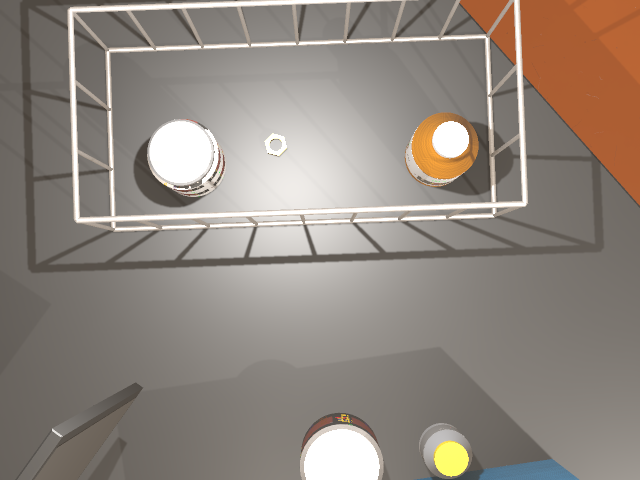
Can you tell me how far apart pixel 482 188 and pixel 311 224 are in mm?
169

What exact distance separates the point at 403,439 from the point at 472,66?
366mm

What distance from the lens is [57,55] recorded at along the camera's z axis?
1.284m

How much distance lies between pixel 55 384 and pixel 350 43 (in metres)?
0.434

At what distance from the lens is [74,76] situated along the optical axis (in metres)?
1.086

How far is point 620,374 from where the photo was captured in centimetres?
127.4

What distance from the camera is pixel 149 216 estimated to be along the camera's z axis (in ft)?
3.547

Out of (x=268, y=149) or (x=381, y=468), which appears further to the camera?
(x=268, y=149)

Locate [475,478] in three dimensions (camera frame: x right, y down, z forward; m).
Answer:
(0.144, 0.221, 1.225)

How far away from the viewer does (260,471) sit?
1.271 metres

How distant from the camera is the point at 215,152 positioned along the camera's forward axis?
46.15 inches

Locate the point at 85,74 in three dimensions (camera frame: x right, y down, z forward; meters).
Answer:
(-0.227, -0.160, 1.283)

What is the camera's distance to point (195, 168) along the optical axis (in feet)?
3.786

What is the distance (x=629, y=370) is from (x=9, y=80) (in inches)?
26.02

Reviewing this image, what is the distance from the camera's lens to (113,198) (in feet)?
4.179

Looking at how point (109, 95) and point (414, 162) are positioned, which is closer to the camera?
point (414, 162)
